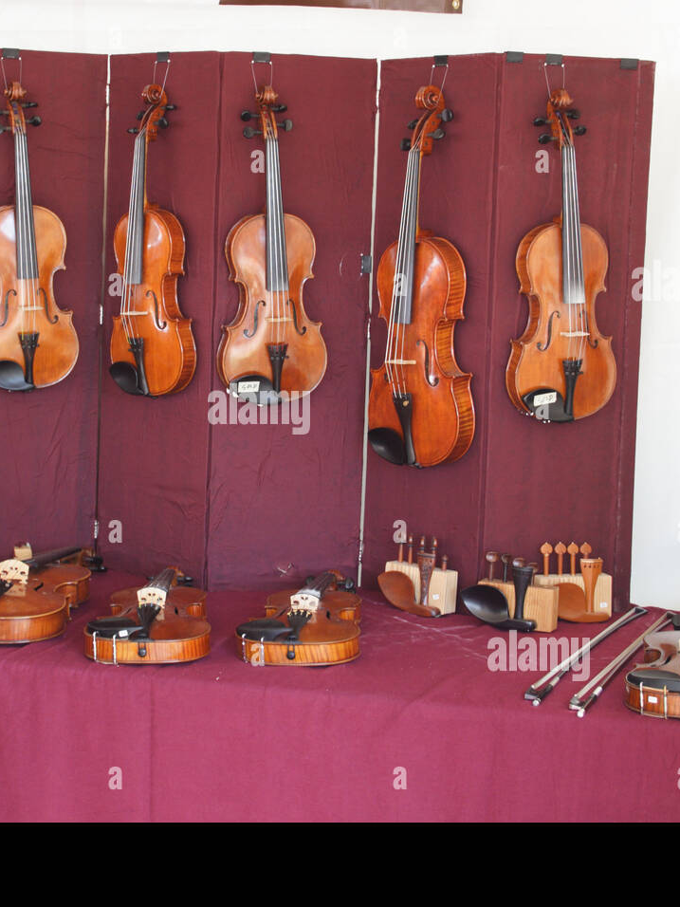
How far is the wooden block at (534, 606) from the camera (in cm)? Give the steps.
Edges: (477, 582), (558, 589)
True size ≈ 23.3 cm
Apparent size = sqrt((558 - 477)^2 + (589 - 582)^2) = 81 px
Focal length ≈ 1160 px
Distance from the camera = focal length * true size / apparent size = 1160 * 23.3 / 81 = 333.7 cm
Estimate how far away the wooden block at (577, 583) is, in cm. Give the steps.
Edges: (533, 585), (613, 585)
True size ≈ 23.5 cm
Apparent size = 613 - 533 = 80 px
Distance from the camera = focal length * true size / apparent size = 1160 * 23.5 / 80 = 340.8 cm
